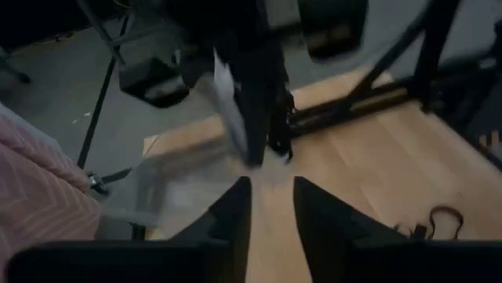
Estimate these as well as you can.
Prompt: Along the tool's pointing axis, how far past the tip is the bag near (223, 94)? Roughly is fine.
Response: 3 inches along the approach axis.

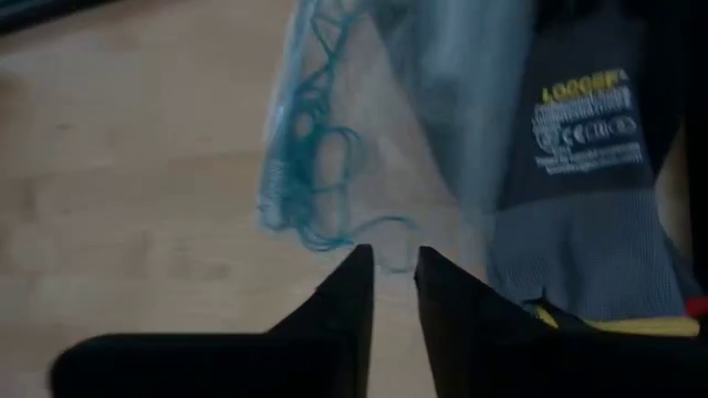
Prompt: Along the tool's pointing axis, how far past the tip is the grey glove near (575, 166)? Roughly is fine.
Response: 2 inches along the approach axis.

